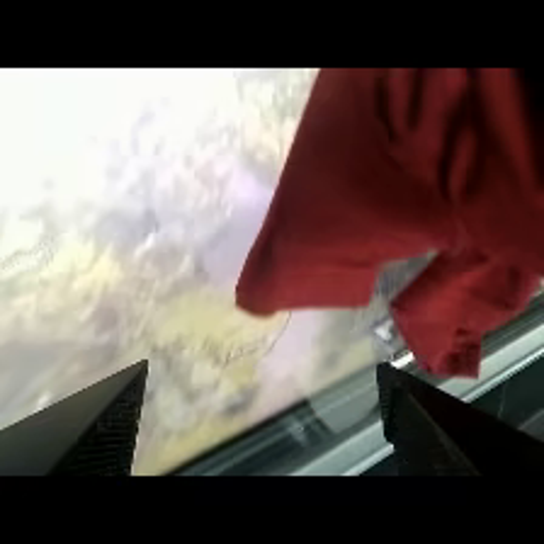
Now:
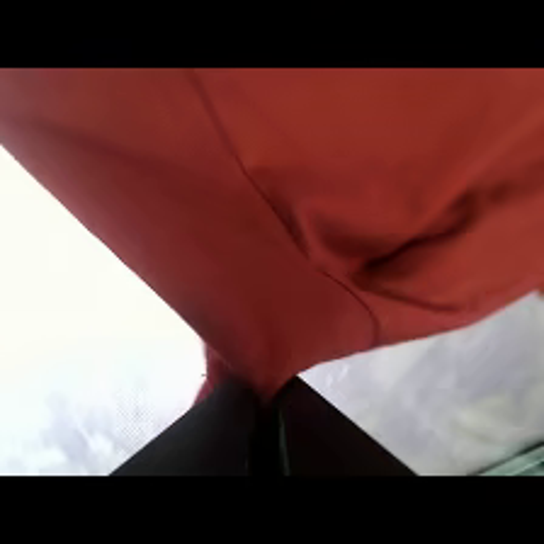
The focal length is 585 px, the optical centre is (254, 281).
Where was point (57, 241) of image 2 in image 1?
out of view
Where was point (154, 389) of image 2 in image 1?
[24, 309]
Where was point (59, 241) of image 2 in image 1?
out of view
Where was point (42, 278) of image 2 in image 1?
out of view
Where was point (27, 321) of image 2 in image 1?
out of view
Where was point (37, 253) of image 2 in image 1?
out of view
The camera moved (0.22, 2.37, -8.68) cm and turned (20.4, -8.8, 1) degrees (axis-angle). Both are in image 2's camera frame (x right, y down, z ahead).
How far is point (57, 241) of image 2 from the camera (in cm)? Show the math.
Same point in image 1: out of view, so can't triangulate
Depth ≈ 22.0 cm
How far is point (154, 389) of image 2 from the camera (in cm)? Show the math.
Same point in image 1: (24, 309)
Lens distortion: small
With the camera's turn undone = (24, 309) rotated by (-20.4, 8.8, -1) degrees = (111, 528)
Disparity in y = 528 - 389 = 139 px
Pixels from centre = 528 - 281 = 247 px
Depth = (focal length × move down - pixels from centre × move ahead) / disparity = (585 × 2.37 - 247 × (-8.68)) / 139 = (1386.45 - (-2143.96)) / 139 = 3530.41 / 139 = 25.4 cm
